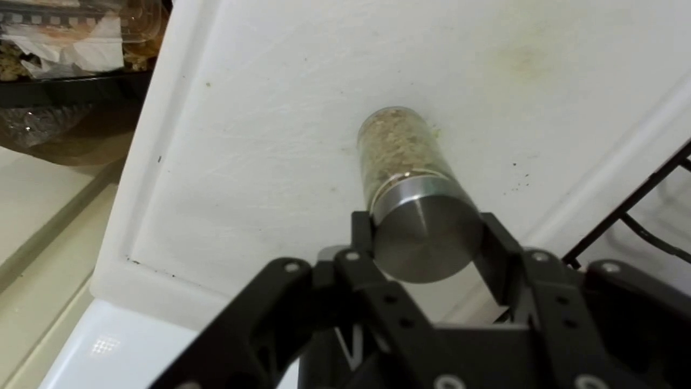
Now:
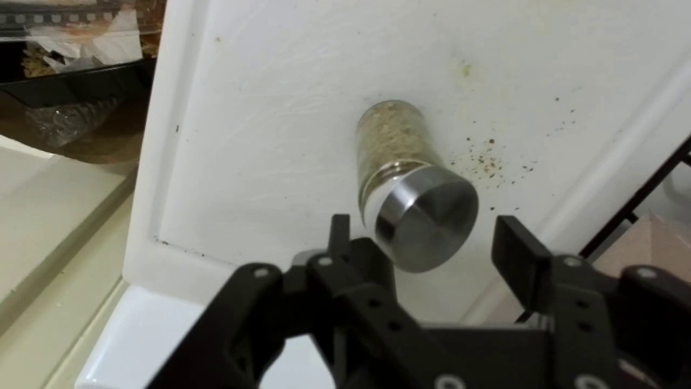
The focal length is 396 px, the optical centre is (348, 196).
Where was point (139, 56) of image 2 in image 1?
[120, 64]
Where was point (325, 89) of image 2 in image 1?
[306, 137]
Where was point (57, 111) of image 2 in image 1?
[29, 112]
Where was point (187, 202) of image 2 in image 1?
[163, 227]
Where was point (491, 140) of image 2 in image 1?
hidden
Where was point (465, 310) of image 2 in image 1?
hidden
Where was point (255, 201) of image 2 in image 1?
[230, 230]
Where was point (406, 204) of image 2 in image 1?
moved
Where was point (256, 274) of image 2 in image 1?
on the gripper
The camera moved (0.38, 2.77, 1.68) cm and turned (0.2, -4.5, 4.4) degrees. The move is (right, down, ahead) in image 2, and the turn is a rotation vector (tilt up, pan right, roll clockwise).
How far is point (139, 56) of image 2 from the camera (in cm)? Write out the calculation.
Match in image 1: (120, 64)
Lens distortion: small
Without the rotation = (120, 64) rotated by (-0.2, 4.5, -4.4) degrees = (151, 87)
Parallax in y = 87 − 56 = 31 px
Pixels from centre = 87 − 196 = -109 px
Depth = (focal length × move down − pixels from centre × move ahead) / parallax = (396 × 2.77 − (-109) × 1.68) / 31 = (1096.92 − (-183.12)) / 31 = 1280.04 / 31 = 41.3 cm
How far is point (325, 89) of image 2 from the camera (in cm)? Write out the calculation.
Match in image 1: (306, 137)
Lens distortion: small
Without the rotation = (306, 137) rotated by (-0.2, 4.5, -4.4) degrees = (333, 141)
Parallax in y = 141 − 89 = 52 px
Pixels from centre = 141 − 196 = -55 px
Depth = (focal length × move down − pixels from centre × move ahead) / parallax = (396 × 2.77 − (-55) × 1.68) / 52 = (1096.92 − (-92.4)) / 52 = 1189.32 / 52 = 22.9 cm
